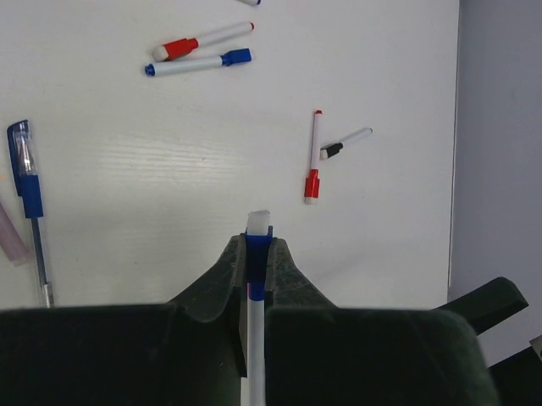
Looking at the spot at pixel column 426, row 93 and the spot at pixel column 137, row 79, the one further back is the spot at pixel column 426, row 93.
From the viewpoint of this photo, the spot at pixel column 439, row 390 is 29 mm away.
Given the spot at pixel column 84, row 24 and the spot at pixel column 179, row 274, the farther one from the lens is the spot at pixel column 179, row 274.
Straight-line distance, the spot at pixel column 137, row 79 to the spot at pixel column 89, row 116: 50 mm.
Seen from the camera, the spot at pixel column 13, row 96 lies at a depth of 218 mm.
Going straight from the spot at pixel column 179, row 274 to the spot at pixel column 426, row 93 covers 506 mm.
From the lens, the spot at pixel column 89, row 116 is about 246 mm away.
